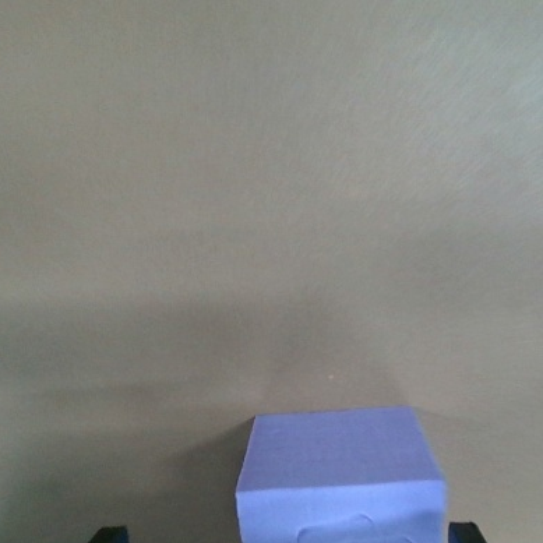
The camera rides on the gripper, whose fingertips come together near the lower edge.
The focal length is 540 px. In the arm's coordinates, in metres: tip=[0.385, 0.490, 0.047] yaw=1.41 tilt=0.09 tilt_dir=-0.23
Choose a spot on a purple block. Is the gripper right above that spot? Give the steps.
Purple block: at (345, 531)
Spot straight below the gripper: (290, 533)
Offset right in the image ≈ 0.016 m
Offset up in the image ≈ 0.009 m
Image right, in the arm's axes = (cos(yaw), sin(yaw)) = (cos(1.41), sin(1.41)) = (0.160, 0.987)
Image up, in the arm's axes = (-sin(yaw), cos(yaw)) = (-0.987, 0.160)
Move = offset right × image right + offset up × image up = 0.016 × (0.160, 0.987) + 0.009 × (-0.987, 0.160) = (-0.006, 0.017) m
Target = tip + move = (0.385, 0.490) + (-0.006, 0.017) = (0.379, 0.507) m
Length of the move = √((-0.006)² + 0.017²) = 0.018 m
Lined up (within 0.02 m)? 0.018 < 0.02, so yes
